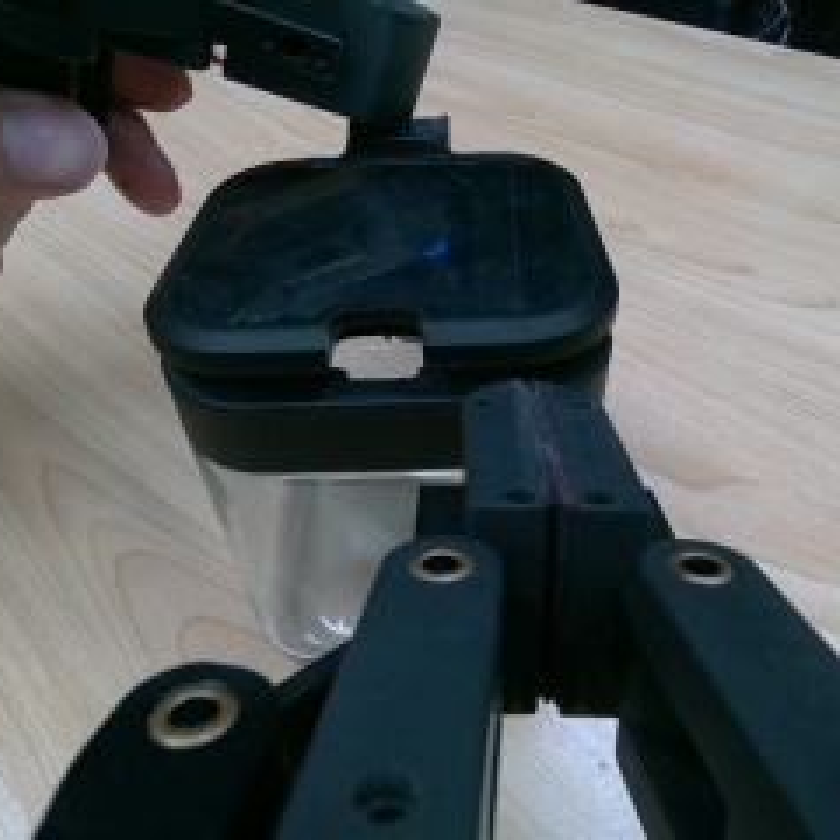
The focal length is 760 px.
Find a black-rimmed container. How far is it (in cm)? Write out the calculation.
Pixel: (407, 243)
Edge pixels: (192, 447), (614, 285)
Apparent size = √((614 − 192)² + (447 − 285)²) = 452 px
True size ≈ 7.2 cm
Distance from the camera = focal length × true size ÷ apparent size = 760 × 7.2 ÷ 452 = 12.1 cm
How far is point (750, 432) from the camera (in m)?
0.221
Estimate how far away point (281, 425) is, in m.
0.115
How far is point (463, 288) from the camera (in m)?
0.120
